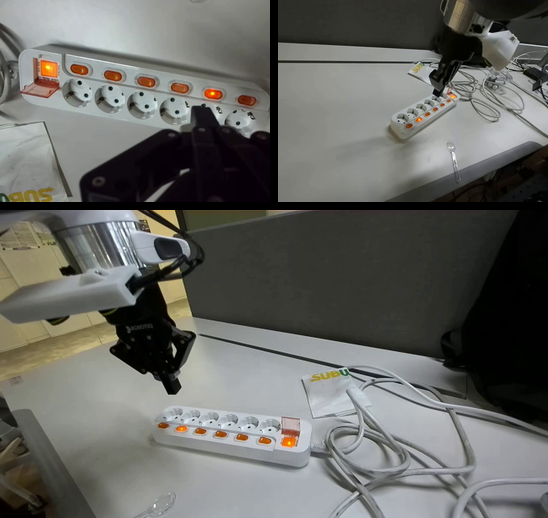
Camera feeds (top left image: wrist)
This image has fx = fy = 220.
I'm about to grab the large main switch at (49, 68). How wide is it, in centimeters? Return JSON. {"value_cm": 2.3}
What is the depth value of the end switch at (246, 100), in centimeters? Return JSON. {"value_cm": 27.2}
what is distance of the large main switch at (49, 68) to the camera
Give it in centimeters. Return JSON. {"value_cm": 27.3}
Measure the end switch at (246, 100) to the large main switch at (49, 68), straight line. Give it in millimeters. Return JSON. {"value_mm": 251}
